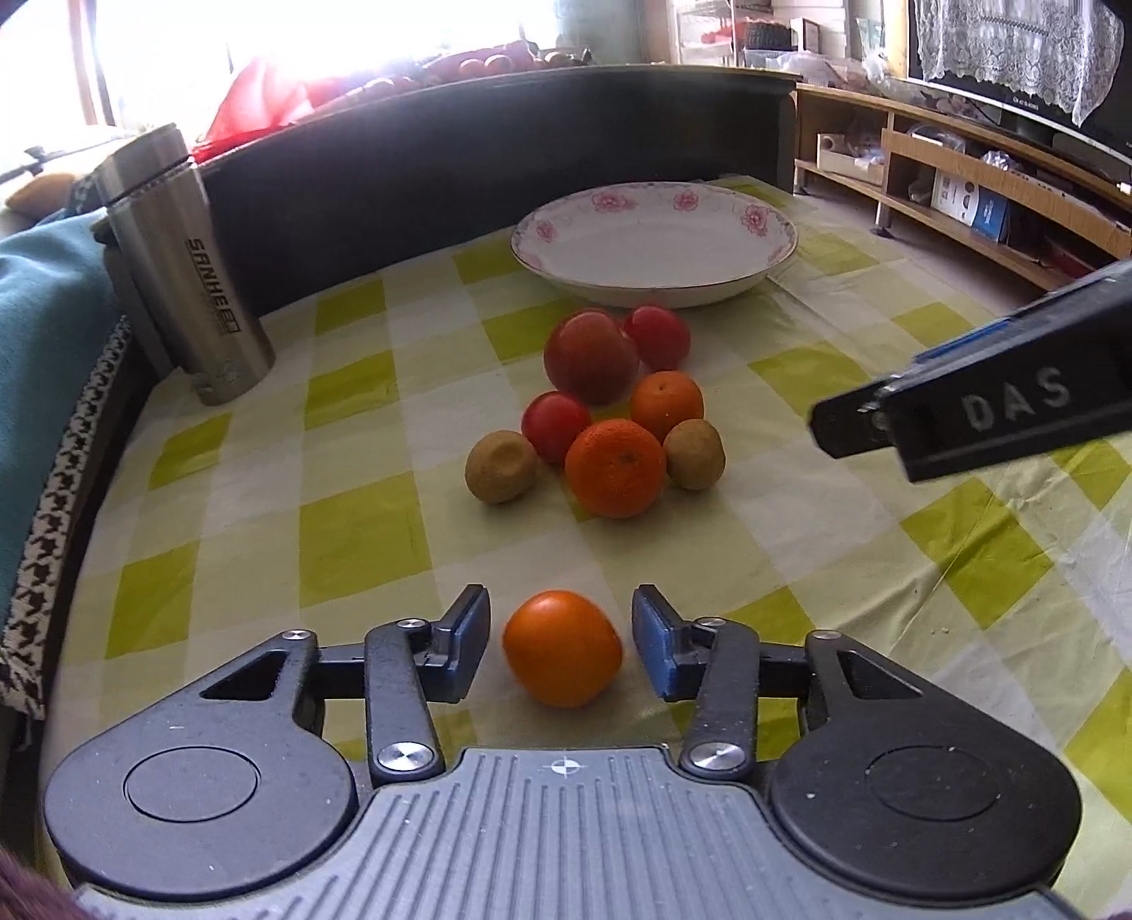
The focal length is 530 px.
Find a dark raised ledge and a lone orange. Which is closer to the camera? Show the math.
Dark raised ledge: at (496, 163), depth ≈ 37.0 cm
Lone orange: at (563, 648), depth ≈ 13.9 cm
Comparison: 13.9 < 37.0
Closer to the camera: lone orange
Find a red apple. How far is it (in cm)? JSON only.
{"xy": [591, 358], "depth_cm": 22.8}
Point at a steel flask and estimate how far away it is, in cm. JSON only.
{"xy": [188, 266], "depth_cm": 23.8}
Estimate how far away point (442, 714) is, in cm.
15.2
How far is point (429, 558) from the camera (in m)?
0.196
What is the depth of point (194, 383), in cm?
29.2
